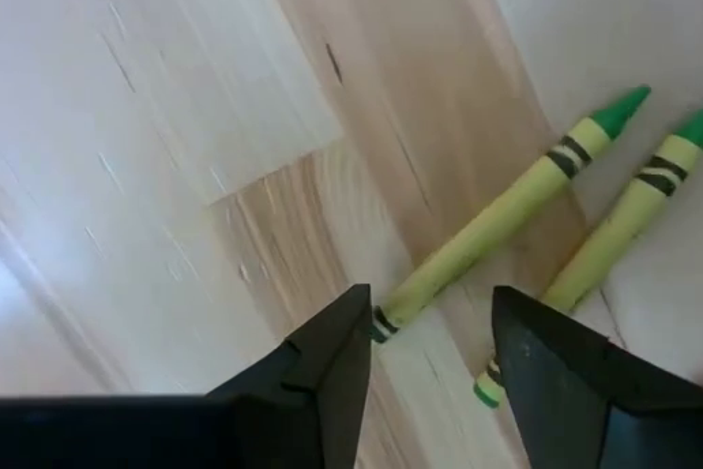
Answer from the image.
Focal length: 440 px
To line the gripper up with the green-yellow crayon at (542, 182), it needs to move 2.5 centimeters right.
